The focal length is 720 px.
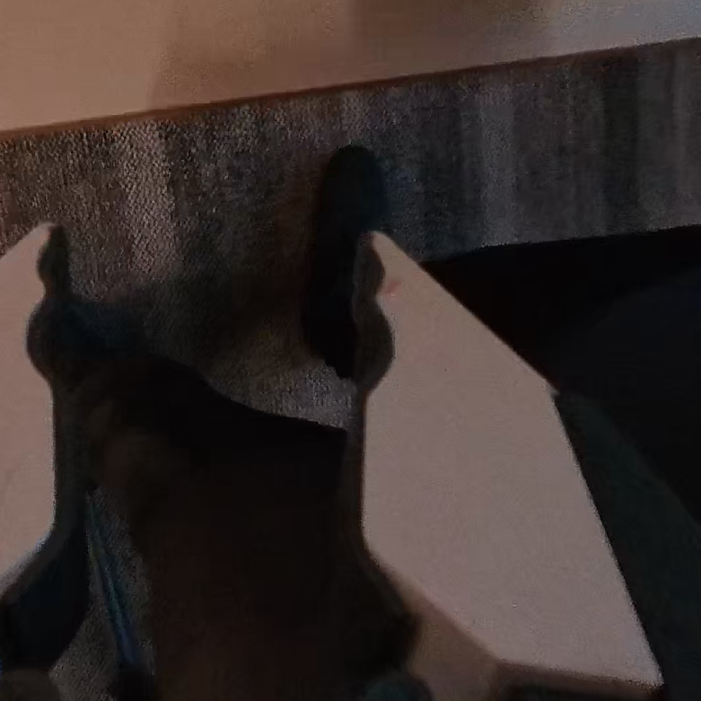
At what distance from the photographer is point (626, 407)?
23.9cm

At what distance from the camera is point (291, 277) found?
40.20 inches

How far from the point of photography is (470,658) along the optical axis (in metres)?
0.069

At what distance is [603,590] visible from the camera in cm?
7.6

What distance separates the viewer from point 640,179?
1.174 meters

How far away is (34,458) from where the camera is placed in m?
0.078
